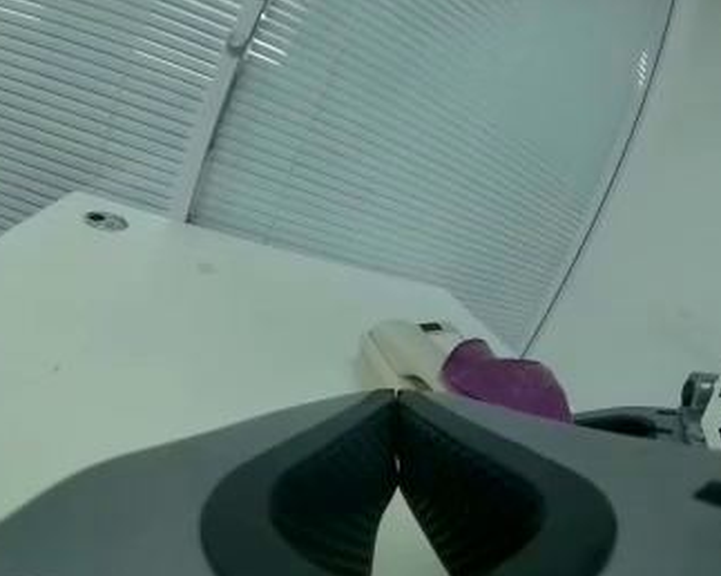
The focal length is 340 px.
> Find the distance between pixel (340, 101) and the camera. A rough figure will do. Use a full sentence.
Seen from the camera, pixel (340, 101) lies at a depth of 57 cm.
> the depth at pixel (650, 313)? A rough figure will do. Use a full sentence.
Pixel (650, 313) appears at a camera distance of 81 cm.
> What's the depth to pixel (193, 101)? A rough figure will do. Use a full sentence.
The range from the camera to pixel (193, 101) is 49 cm.
